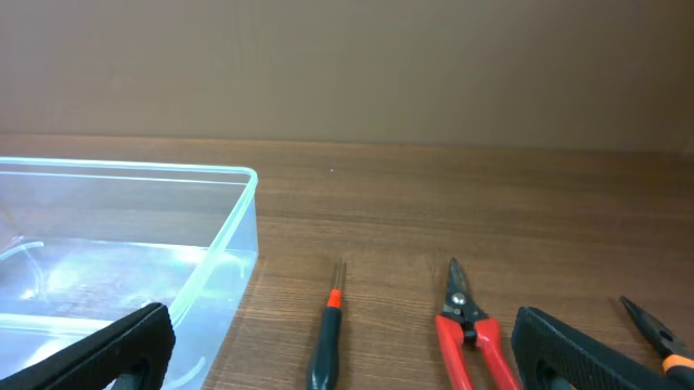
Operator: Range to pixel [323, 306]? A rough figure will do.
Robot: 13 inches.
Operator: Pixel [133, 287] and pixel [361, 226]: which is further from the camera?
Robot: Pixel [361, 226].
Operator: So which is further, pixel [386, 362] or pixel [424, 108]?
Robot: Pixel [424, 108].
